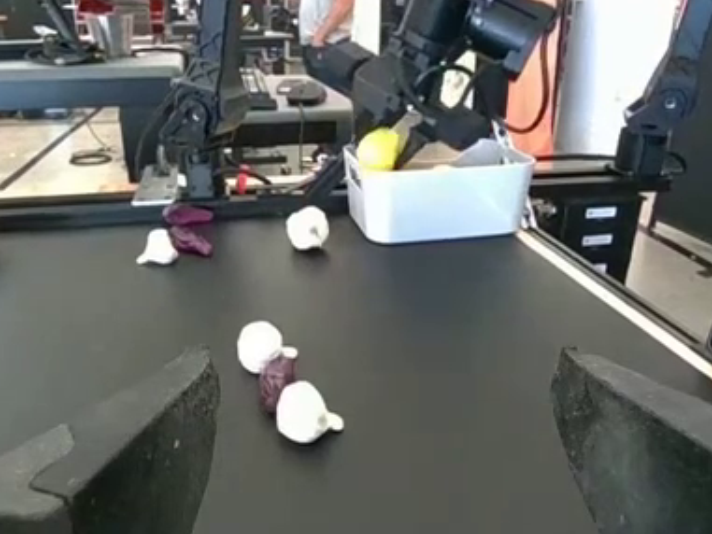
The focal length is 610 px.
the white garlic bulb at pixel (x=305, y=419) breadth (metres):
0.030
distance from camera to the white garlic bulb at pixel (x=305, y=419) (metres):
0.348
